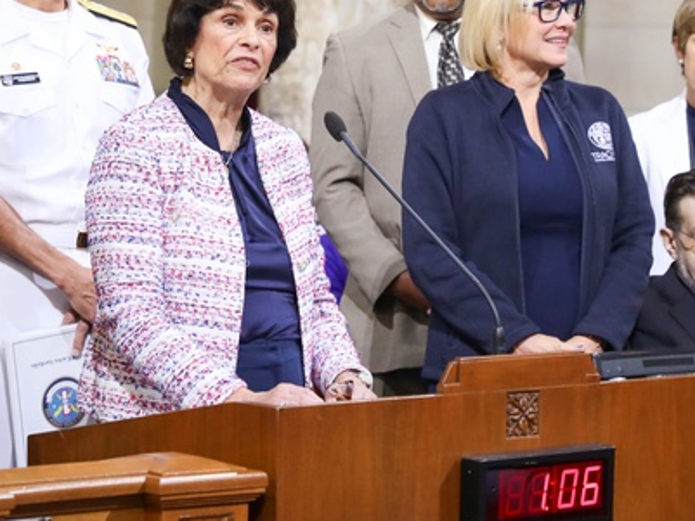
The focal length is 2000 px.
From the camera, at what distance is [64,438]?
9.21 feet

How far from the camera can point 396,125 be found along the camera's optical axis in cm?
403

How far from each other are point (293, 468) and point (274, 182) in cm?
61

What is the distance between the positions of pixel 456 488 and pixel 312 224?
1.74ft

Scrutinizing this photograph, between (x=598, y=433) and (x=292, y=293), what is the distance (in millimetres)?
502

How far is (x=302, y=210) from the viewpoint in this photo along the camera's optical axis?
10.1ft

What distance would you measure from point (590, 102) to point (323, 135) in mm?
633

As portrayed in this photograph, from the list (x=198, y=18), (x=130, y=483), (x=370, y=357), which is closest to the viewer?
(x=130, y=483)

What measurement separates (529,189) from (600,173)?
147 millimetres

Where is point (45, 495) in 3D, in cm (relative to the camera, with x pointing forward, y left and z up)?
(239, 36, -28)

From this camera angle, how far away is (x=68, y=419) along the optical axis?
11.6 feet

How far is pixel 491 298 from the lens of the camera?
3220 mm

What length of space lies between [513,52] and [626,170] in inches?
11.6

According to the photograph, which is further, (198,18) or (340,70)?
(340,70)

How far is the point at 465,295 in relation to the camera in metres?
3.39

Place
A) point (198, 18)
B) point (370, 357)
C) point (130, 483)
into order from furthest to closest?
1. point (370, 357)
2. point (198, 18)
3. point (130, 483)

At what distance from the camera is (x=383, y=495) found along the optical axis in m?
2.66

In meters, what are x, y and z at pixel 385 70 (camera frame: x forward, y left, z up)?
(4.06, -0.08, 0.39)

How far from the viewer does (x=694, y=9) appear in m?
4.25

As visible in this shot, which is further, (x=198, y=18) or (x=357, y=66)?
(x=357, y=66)

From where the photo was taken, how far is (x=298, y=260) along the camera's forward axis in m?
3.04

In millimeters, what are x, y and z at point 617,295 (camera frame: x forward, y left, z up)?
(3523, -468, -59)
